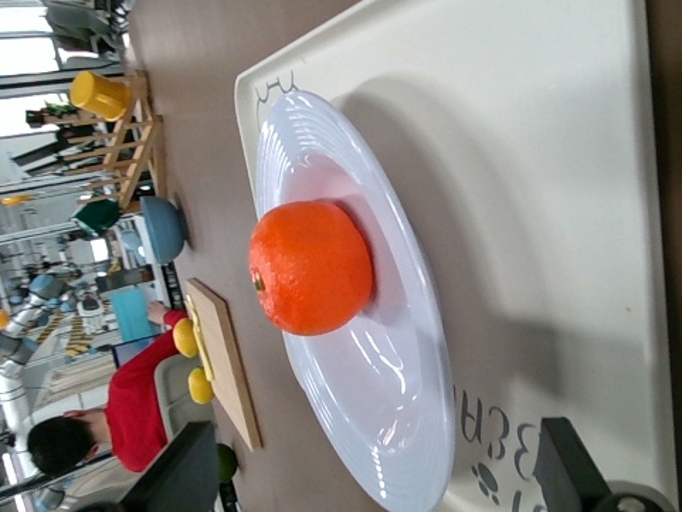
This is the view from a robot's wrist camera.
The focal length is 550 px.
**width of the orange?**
~6.5 cm

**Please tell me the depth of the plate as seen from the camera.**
~31.9 cm

